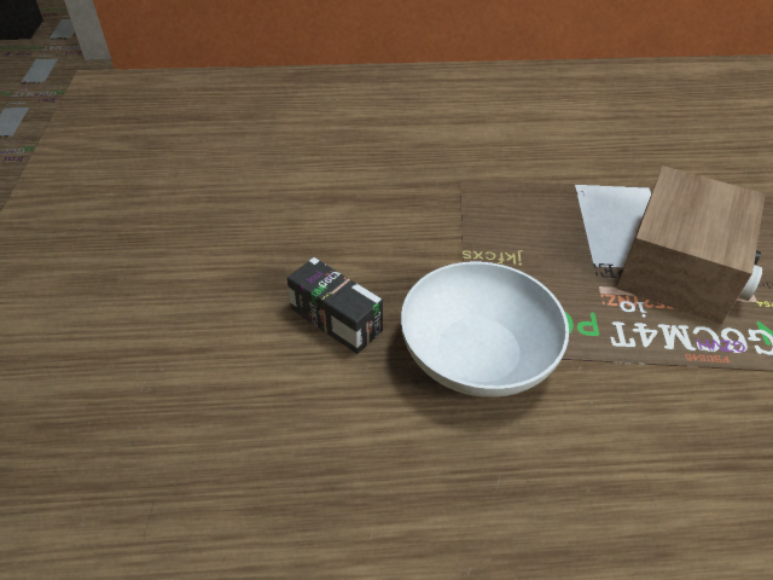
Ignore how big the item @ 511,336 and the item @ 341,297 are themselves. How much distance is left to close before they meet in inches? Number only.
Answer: 0.6
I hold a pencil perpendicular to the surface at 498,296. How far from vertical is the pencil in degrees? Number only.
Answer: 42
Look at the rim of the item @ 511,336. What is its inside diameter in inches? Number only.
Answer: 4.3
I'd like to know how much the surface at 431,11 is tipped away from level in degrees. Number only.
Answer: 90
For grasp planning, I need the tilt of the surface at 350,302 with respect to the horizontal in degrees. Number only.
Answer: 0
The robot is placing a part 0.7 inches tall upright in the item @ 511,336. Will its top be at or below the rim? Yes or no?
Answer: Yes.
